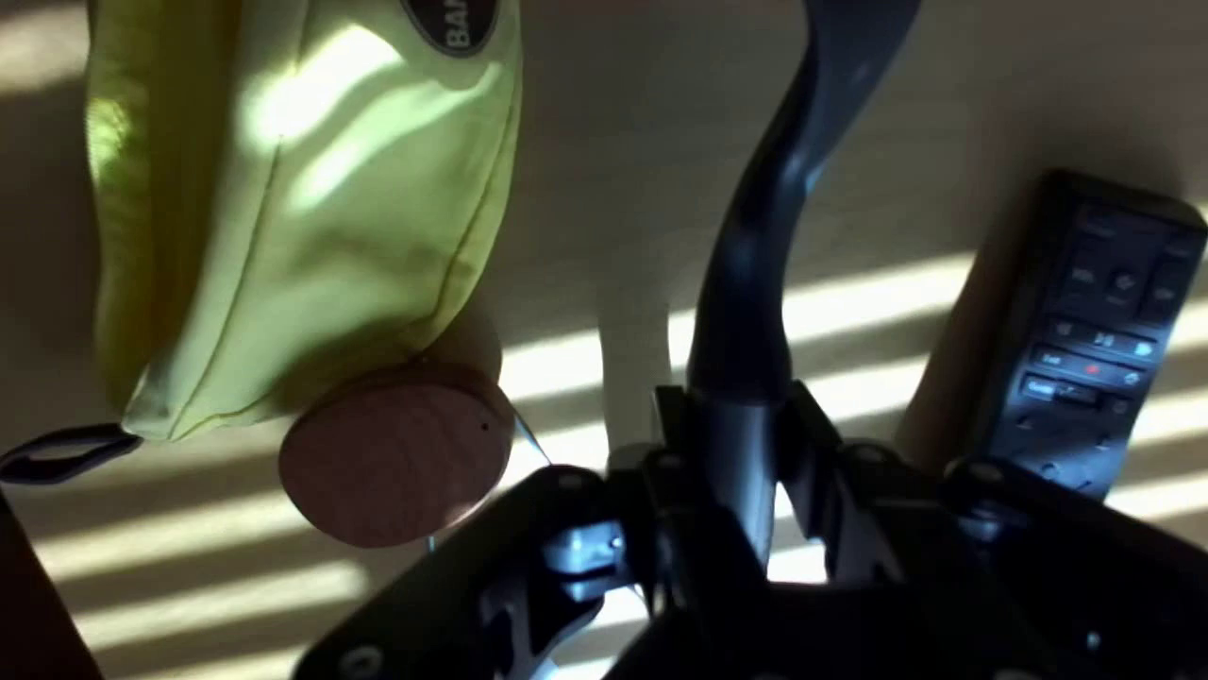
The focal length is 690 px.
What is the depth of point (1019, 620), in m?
0.078
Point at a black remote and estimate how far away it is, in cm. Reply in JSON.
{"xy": [1114, 253], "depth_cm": 19.3}
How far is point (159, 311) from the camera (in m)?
0.187
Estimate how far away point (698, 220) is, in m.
0.209
